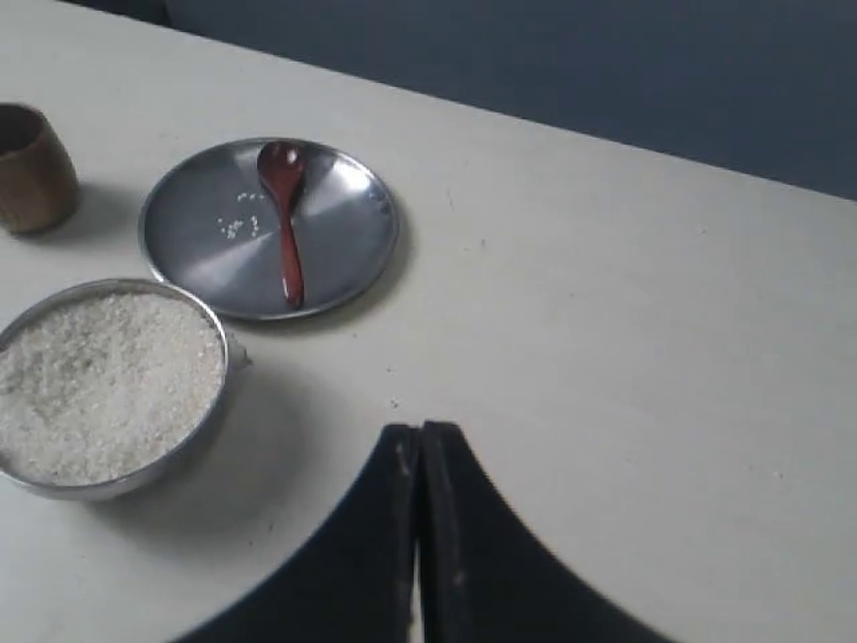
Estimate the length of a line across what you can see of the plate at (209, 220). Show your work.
True size ≈ 19.8 cm
Edge pixels: (139, 229), (398, 229)
Size in pixels = 398 - 139 = 259 px
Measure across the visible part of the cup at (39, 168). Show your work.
True size ≈ 8.8 cm
Edge pixels: (39, 111), (39, 231)
Size in pixels = 231 - 111 = 120 px
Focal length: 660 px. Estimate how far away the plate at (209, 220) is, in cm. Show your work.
Distance from the camera = focal length * true size / size in pixels = 660 * 19.8 / 259 = 50.5 cm
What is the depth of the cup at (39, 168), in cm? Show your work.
Distance from the camera = focal length * true size / size in pixels = 660 * 8.8 / 120 = 48.4 cm
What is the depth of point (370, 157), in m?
0.606
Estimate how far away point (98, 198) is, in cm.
54.3
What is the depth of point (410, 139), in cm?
62.6
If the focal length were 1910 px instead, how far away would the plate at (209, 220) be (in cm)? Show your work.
Distance from the camera = focal length * true size / size in pixels = 1910 * 19.8 / 259 = 146.0 cm
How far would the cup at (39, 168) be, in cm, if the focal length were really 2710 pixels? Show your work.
Distance from the camera = focal length * true size / size in pixels = 2710 * 8.8 / 120 = 198.7 cm
